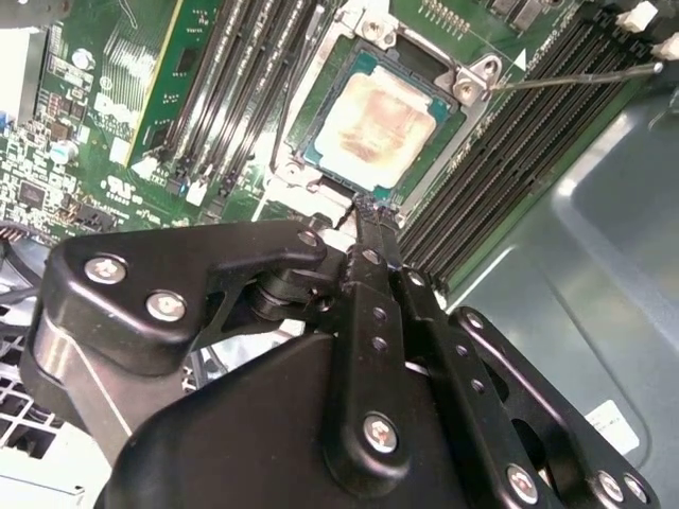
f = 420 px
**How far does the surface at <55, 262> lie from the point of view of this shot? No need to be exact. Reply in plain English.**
The surface at <55, 262> lies at roughly 7 centimeters from the camera.

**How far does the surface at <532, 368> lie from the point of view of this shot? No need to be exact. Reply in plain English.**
The surface at <532, 368> lies at roughly 11 centimeters from the camera.

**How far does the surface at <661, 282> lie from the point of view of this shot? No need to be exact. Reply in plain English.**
The surface at <661, 282> lies at roughly 14 centimeters from the camera.

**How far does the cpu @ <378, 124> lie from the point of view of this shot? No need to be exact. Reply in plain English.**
The cpu @ <378, 124> lies at roughly 18 centimeters from the camera.

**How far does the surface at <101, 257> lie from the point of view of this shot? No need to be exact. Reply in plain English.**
The surface at <101, 257> lies at roughly 7 centimeters from the camera.

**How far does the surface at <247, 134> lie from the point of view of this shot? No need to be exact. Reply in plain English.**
The surface at <247, 134> lies at roughly 19 centimeters from the camera.

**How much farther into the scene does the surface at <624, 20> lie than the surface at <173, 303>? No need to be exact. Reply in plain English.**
The additional distance from the camera to the surface at <624, 20>, beyond the surface at <173, 303>, is 8 centimeters.

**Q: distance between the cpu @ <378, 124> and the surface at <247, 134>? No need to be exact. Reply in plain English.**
The distance from the cpu @ <378, 124> to the surface at <247, 134> is 6 centimeters.

